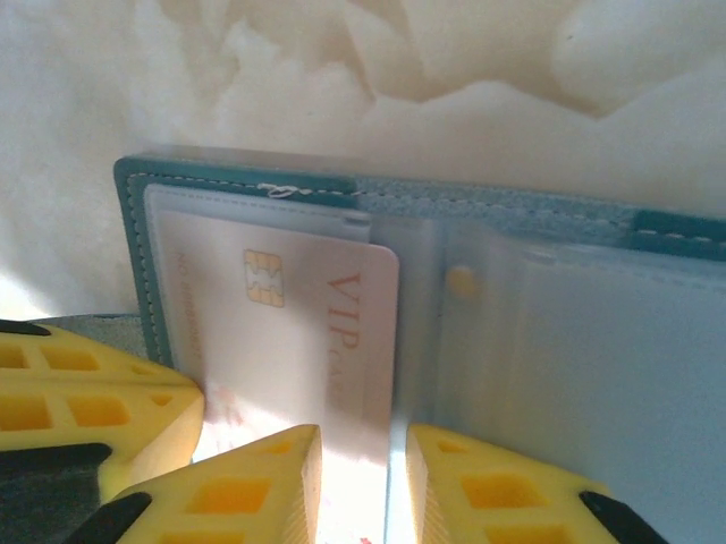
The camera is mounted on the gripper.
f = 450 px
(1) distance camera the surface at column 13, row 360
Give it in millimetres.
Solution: Roughly 91 millimetres.
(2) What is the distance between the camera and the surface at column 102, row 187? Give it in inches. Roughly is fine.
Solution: The surface at column 102, row 187 sits about 4 inches away.
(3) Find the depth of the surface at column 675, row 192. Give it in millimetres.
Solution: 62 millimetres, roughly.
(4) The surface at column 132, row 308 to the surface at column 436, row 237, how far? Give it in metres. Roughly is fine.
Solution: That's roughly 0.09 metres.
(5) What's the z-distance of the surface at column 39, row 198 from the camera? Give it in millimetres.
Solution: It's about 118 millimetres away.
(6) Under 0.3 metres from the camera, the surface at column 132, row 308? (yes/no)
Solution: yes
